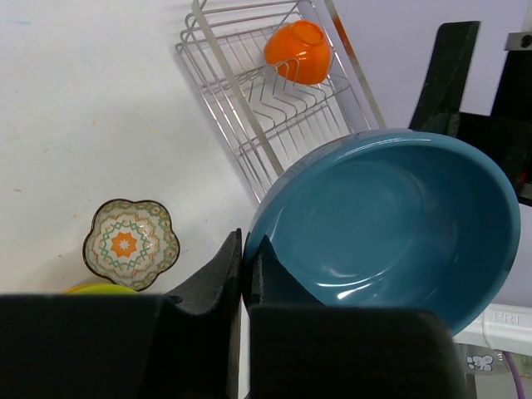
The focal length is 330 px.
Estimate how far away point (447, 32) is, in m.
0.19
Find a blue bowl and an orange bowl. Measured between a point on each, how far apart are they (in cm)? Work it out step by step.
Blue bowl: pixel (400, 219), depth ≈ 16.4 cm
Orange bowl: pixel (298, 49), depth ≈ 50.0 cm
Gap in the image plane ≈ 24.5 cm
Depth gap = 50.0 - 16.4 = 33.6 cm
Total distance = √(gap in the image plane² + depth gap²) = √(24.5² + 33.6²) = 41.6 cm
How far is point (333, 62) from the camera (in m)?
0.63
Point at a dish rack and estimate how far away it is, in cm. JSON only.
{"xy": [272, 120], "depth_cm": 55.8}
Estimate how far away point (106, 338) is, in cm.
3.1
